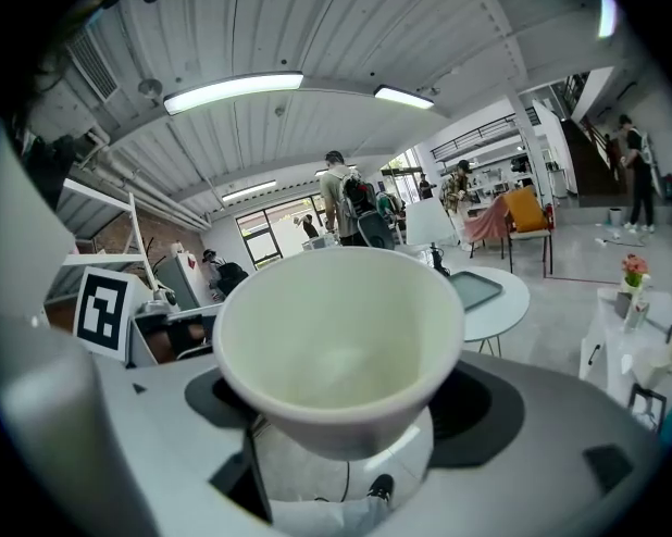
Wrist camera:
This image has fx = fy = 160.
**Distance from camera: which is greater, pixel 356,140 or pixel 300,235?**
pixel 300,235

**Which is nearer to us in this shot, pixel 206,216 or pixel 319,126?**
pixel 319,126

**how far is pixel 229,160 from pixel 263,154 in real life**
about 0.61 m

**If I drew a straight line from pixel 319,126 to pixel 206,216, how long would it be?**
about 3.66 m

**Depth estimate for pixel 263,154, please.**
about 2.49 m

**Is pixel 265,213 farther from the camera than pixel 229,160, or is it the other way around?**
pixel 265,213

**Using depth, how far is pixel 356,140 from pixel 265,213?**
about 3.02 m

